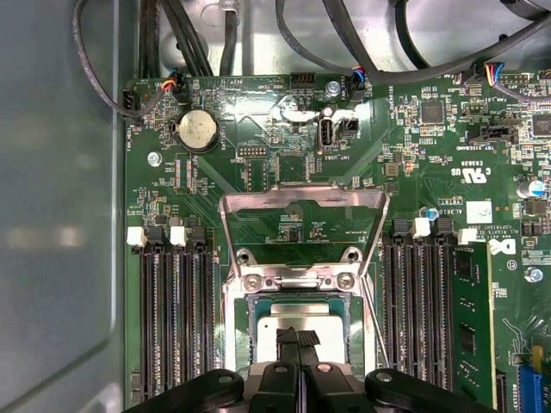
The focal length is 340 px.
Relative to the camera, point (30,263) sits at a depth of 115 millimetres.
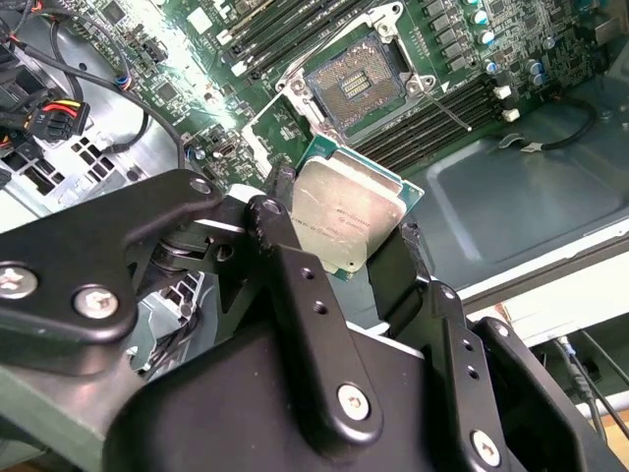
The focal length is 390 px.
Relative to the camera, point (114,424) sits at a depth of 55 millimetres.
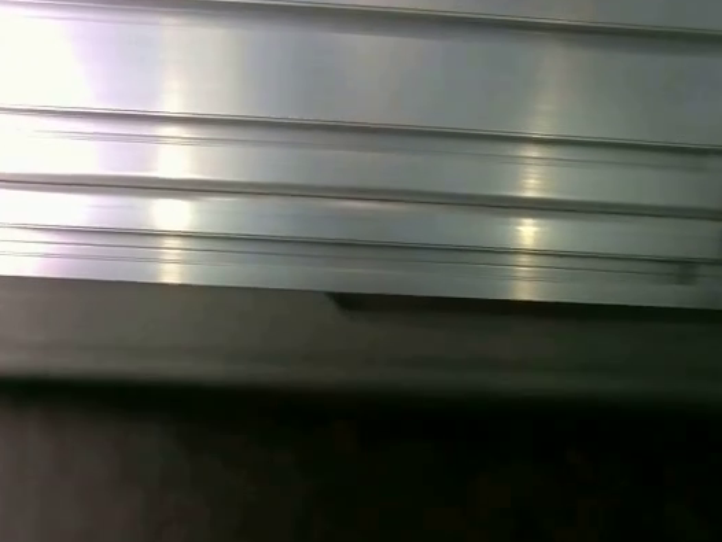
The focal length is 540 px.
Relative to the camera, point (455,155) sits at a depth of 209 millimetres.
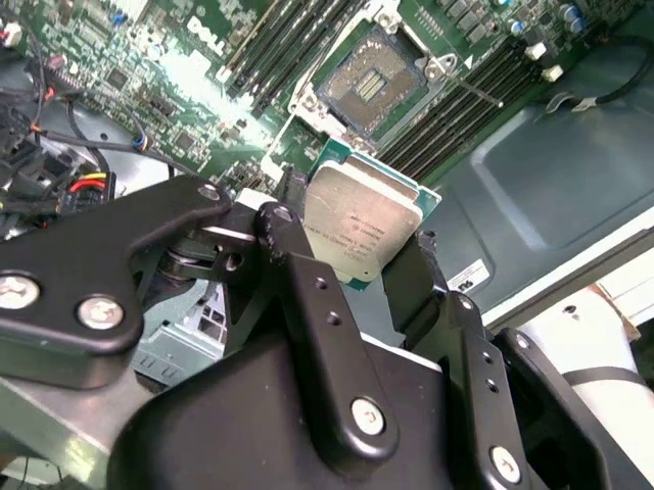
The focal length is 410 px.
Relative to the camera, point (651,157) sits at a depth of 191 millimetres.
